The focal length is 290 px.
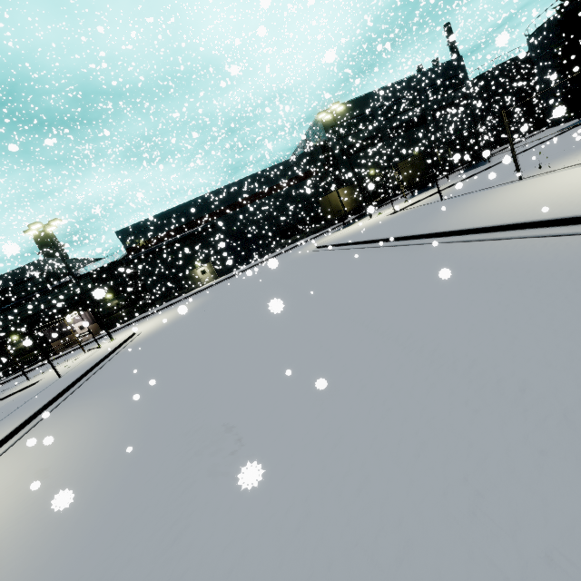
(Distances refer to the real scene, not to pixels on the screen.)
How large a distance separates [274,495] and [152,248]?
39.4 m

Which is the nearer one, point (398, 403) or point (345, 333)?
point (398, 403)

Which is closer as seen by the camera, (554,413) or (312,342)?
(554,413)

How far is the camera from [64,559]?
11.3 feet

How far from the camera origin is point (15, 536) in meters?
4.30

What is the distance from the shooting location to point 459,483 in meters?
2.36

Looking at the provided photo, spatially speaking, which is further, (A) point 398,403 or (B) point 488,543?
(A) point 398,403

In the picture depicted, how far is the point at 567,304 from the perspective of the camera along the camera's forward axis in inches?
153

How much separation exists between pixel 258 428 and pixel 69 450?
5.25 meters

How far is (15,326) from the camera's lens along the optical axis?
36.1m

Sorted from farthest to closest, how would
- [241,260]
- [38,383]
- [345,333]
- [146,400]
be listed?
1. [241,260]
2. [38,383]
3. [146,400]
4. [345,333]

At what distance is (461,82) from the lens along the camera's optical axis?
148ft

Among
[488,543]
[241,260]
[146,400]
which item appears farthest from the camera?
[241,260]

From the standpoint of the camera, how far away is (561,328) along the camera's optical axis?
3.52 meters

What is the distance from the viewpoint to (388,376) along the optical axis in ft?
13.4

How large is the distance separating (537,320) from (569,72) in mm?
36534

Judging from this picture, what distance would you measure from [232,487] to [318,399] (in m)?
1.55

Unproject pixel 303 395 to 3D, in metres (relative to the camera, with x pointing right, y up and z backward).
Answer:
(0.20, -1.63, -4.52)

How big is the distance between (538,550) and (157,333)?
18640 mm

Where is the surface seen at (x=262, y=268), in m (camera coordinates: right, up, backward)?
(-2.75, 2.21, -28.83)

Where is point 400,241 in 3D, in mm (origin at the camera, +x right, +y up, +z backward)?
(4598, 2062, -12109)

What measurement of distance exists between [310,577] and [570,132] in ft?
114

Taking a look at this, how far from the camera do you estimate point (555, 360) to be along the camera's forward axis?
311 cm
